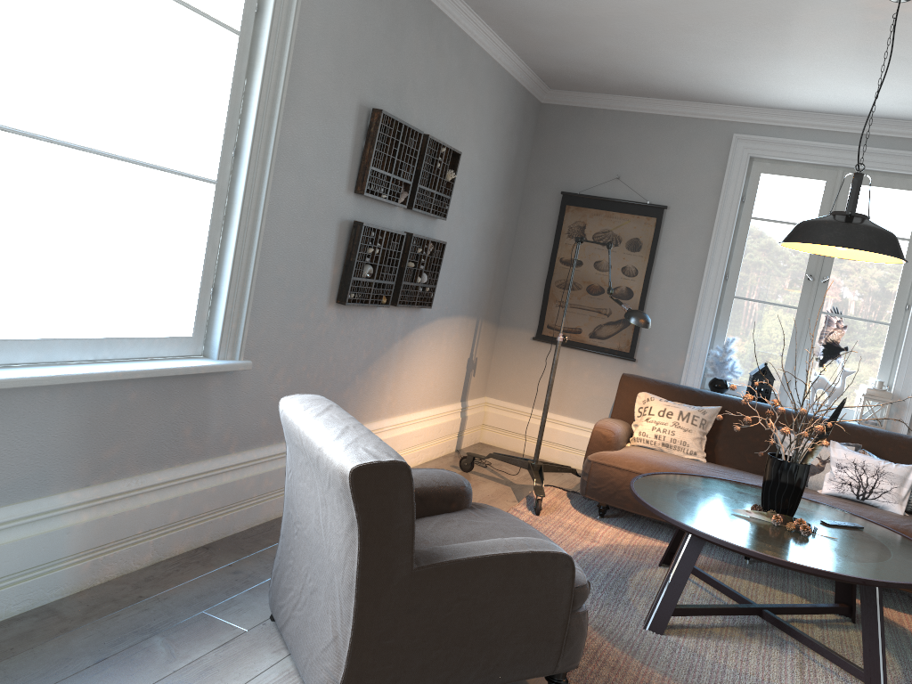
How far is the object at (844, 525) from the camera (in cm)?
355.2
